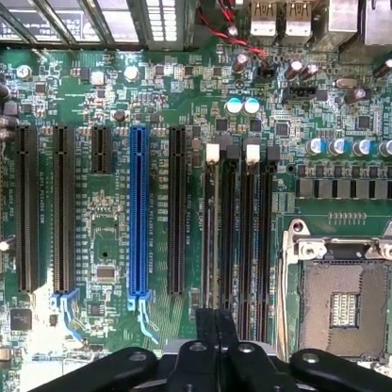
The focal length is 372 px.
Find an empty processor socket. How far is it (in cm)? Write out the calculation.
Pixel: (346, 302)
Edges: (301, 305), (386, 311)
Apparent span = sqrt((386 - 301)^2 + (311 - 305)^2) = 85 px
True span: about 4.9 cm
Depth = focal length * true span / apparent span = 372 * 4.9 / 85 = 21.4 cm
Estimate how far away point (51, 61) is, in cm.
20.1
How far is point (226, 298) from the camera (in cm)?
20.7
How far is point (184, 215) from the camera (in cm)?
20.3
